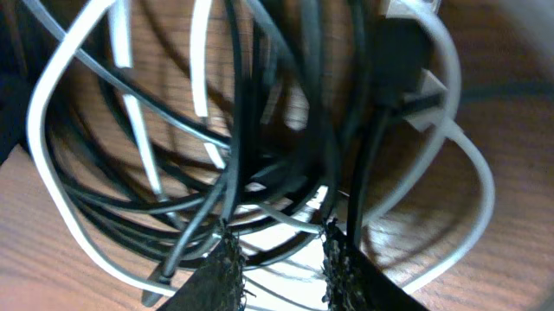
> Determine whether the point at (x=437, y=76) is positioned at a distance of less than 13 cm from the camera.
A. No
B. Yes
B
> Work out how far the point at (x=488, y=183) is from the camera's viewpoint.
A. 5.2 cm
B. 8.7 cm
B
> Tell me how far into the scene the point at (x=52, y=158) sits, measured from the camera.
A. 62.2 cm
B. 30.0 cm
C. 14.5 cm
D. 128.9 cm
C
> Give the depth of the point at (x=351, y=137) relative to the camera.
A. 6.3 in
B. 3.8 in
B
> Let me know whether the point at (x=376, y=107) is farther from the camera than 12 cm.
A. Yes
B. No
B
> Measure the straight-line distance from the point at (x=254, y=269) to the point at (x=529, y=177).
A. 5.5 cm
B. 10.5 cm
B
